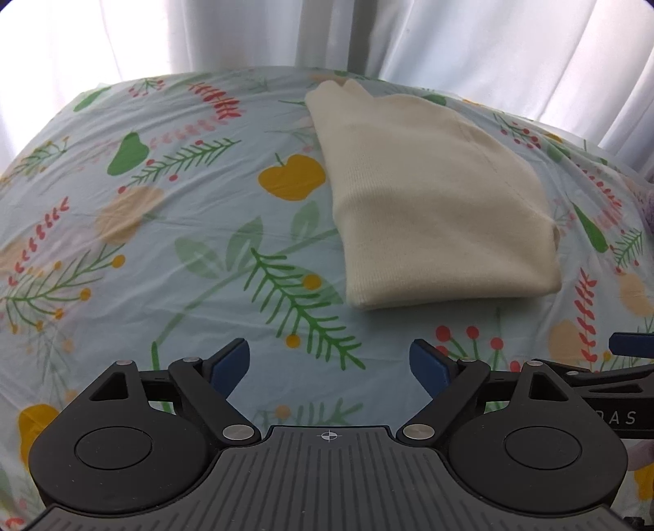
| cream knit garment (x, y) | 433,200 |
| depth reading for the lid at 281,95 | No lid in this image |
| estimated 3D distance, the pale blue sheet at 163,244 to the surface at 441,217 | 22.9cm |
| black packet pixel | Can't see any black packet |
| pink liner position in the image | Can't see any pink liner |
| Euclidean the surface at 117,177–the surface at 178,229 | 13.4cm |
